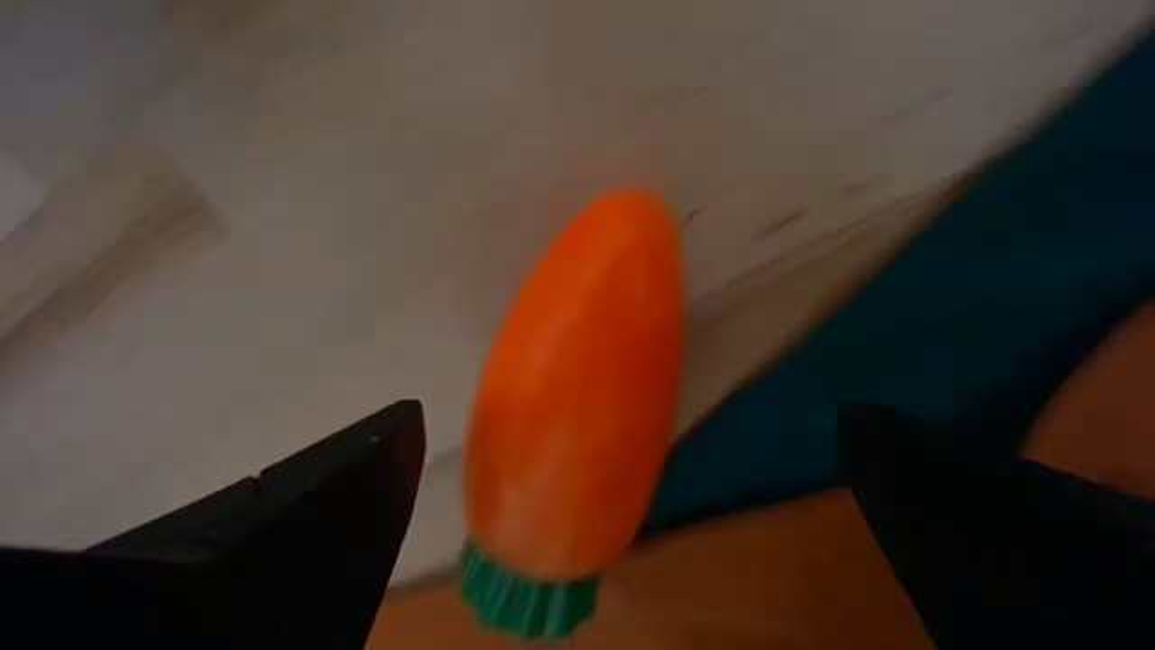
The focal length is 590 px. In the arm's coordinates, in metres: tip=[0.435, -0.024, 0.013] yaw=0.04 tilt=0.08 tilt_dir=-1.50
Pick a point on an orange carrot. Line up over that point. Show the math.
Orange carrot: at (572, 389)
Spot straight below the gripper: (635, 432)
Offset right in the picture ≈ -0.011 m
Offset up in the picture ≈ 0.014 m
Picture right, in the arm's axes = (cos(yaw), sin(yaw)) = (cos(0.04), sin(0.04)) = (0.999, 0.040)
Picture up, in the arm's axes = (-sin(yaw), cos(yaw)) = (-0.040, 0.999)
Move = offset right × picture right + offset up × picture up = -0.011 × (0.999, 0.040) + 0.014 × (-0.040, 0.999) = (-0.012, 0.014) m
Target = tip + move = (0.435, -0.024) + (-0.012, 0.014) = (0.423, -0.010) m
Length of the move = √((-0.012)² + 0.014²) = 0.018 m
Already lined up (within 0.02 m)? 0.018 < 0.02, so yes
